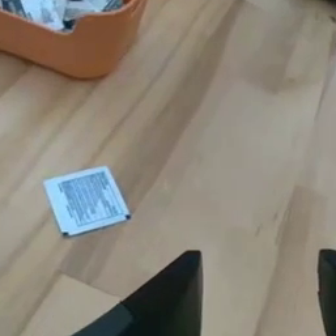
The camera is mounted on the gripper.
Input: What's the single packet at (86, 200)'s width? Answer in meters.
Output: Roughly 0.050 m.
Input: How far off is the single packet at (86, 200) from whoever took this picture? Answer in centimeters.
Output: Roughly 30.9 cm.
